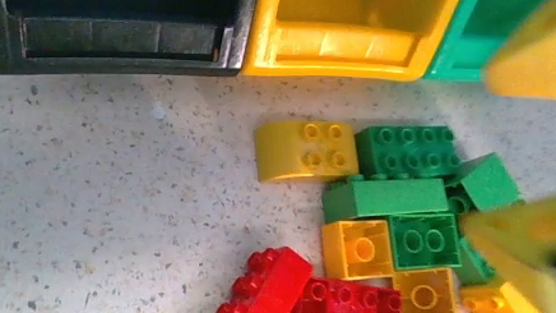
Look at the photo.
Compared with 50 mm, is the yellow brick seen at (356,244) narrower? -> yep
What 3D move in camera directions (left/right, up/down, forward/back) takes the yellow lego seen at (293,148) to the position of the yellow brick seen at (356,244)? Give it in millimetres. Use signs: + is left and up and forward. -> (-35, -52, 1)
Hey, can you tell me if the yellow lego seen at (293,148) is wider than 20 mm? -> yep
